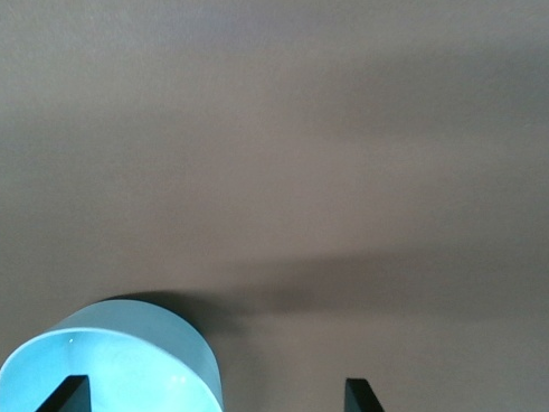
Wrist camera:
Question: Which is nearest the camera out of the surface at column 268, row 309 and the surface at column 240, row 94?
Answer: the surface at column 240, row 94

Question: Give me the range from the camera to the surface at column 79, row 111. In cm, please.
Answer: approx. 19.8 centimetres

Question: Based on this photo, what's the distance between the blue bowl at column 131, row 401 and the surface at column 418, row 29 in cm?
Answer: approx. 24.9 centimetres

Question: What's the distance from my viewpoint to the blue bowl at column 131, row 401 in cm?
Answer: approx. 25.1 centimetres

